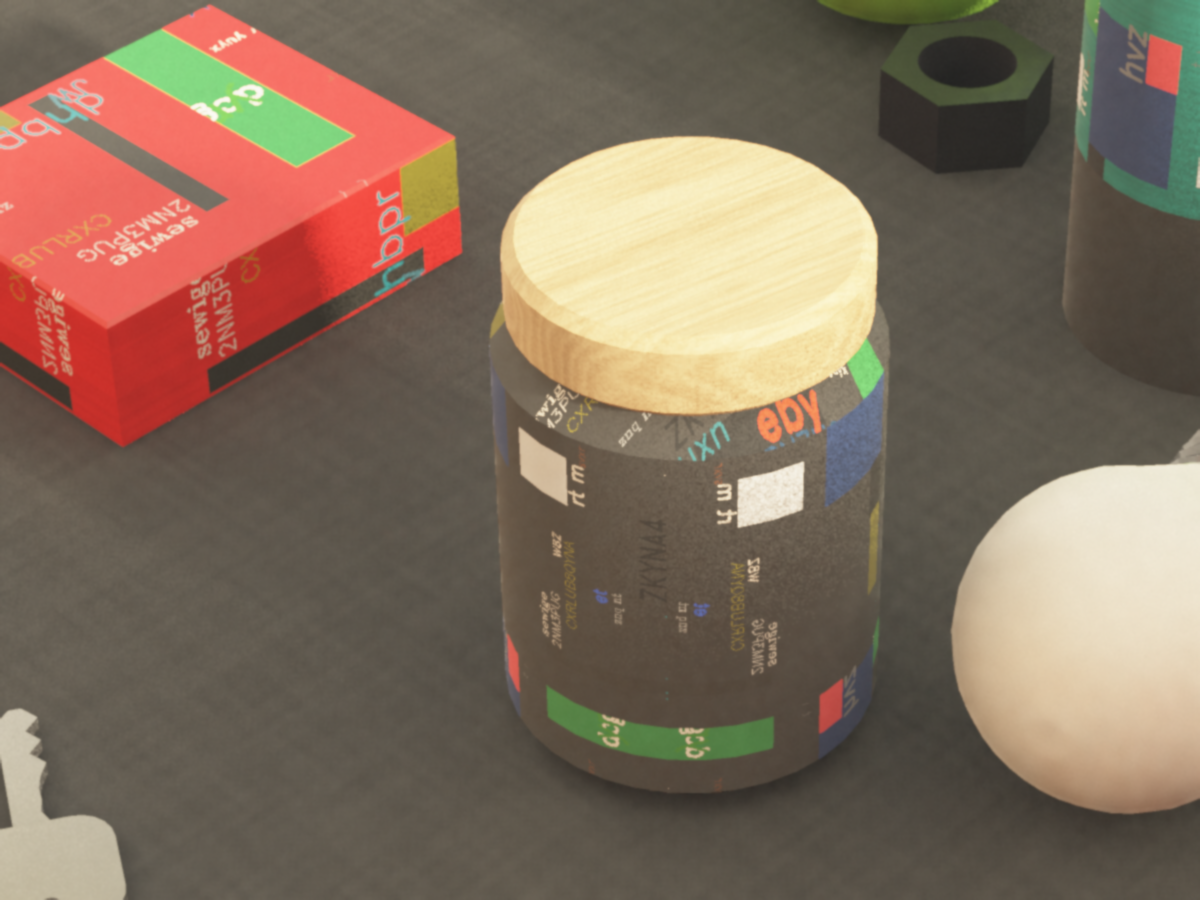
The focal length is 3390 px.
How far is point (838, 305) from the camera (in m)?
0.51
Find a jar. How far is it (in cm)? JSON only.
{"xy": [690, 463], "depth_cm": 51.3}
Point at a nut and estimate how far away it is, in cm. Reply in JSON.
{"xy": [965, 96], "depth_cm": 70.0}
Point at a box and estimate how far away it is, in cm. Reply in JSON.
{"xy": [203, 218], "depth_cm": 64.9}
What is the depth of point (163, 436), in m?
0.64
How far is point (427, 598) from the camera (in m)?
0.60
